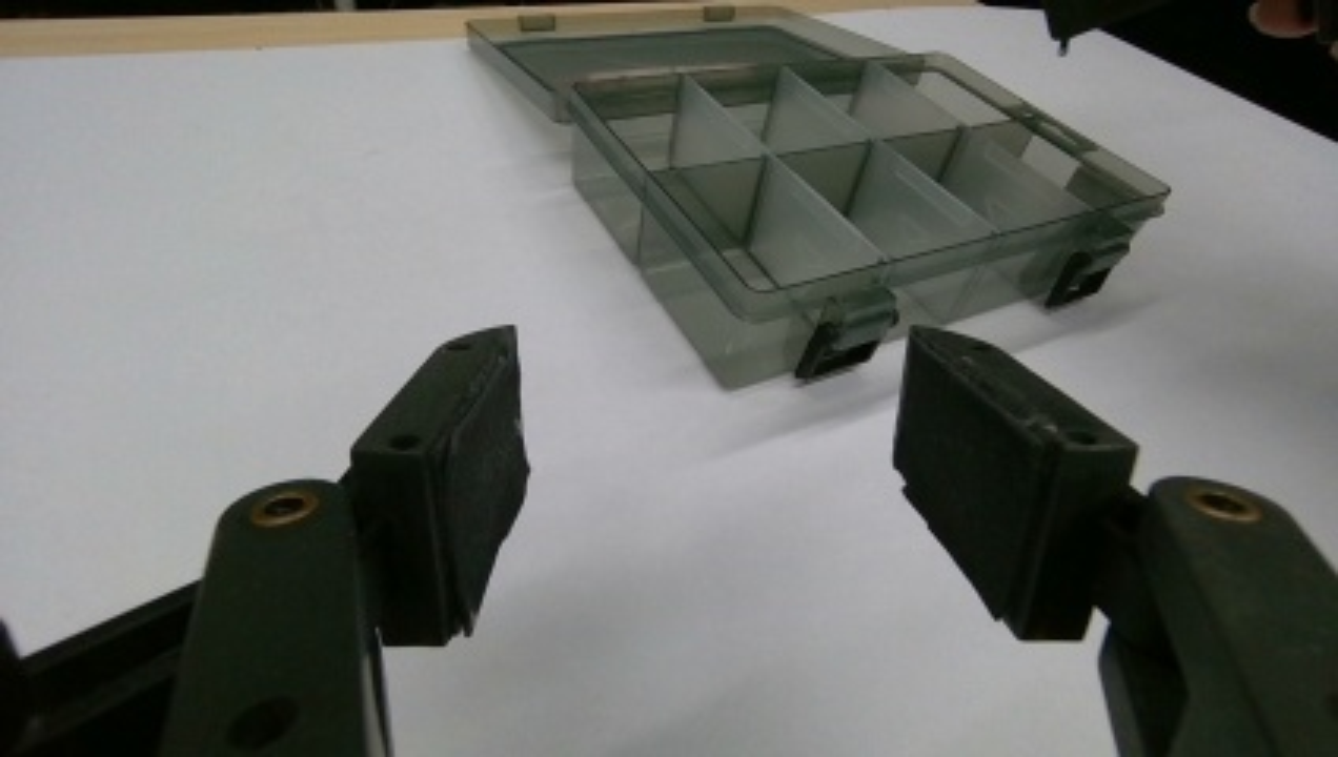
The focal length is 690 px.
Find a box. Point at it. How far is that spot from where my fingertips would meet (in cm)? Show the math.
Where the fingertips would meet: pixel (727, 424), depth: about 11.4 cm
Box: pixel (853, 190), depth: about 26.8 cm
Forward = object depth - fingertip depth = 26.8 - 11.4 = 15.4 cm
Right of the fingertips: about 6.3 cm
Down from the fingertips: about -8.1 cm
Total distance = sqrt(forward^2 + right^2 + down^2) = sqrt(15.4^2 + 6.3^2 + (-8.1)^2) = 18.5 cm
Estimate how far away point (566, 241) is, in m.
0.26
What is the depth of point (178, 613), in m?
0.06
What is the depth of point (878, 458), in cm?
20.4
